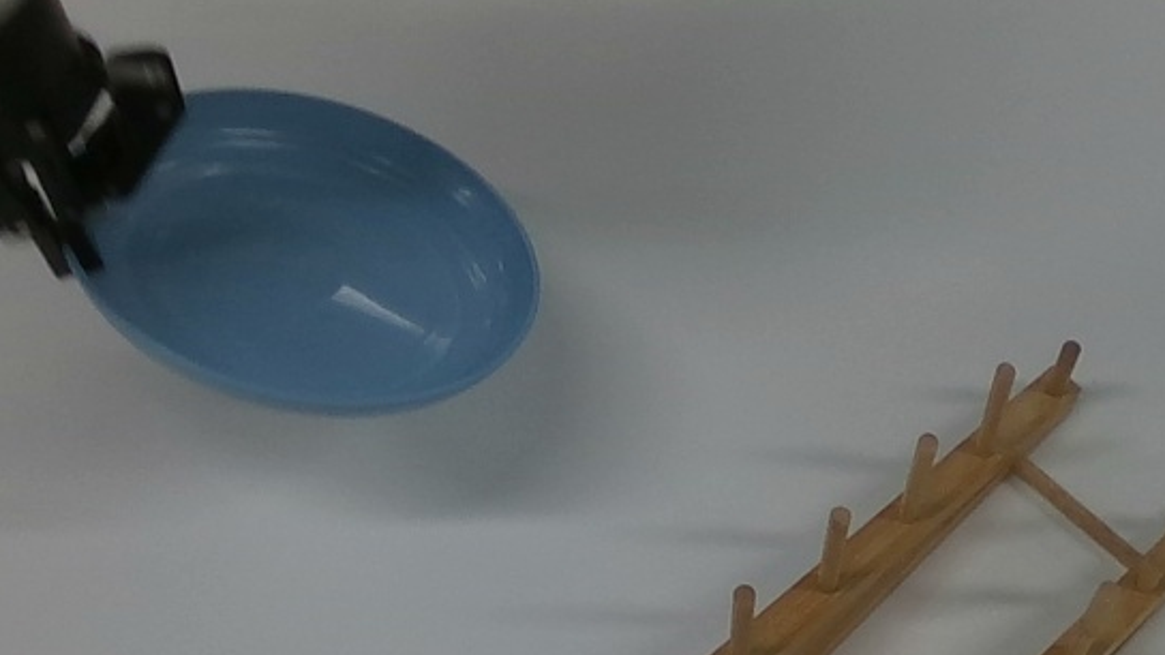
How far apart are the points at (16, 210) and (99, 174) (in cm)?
3.3
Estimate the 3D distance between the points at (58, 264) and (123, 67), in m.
0.105
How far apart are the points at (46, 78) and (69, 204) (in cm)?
9.3
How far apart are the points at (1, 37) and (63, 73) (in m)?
0.042
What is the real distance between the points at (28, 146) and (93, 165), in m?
0.049
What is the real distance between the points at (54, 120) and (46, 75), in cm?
4.6
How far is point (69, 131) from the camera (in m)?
0.691
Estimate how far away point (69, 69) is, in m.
0.664
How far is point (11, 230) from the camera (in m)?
0.724
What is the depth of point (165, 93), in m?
0.692
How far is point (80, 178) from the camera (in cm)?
72.5
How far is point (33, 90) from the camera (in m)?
0.635
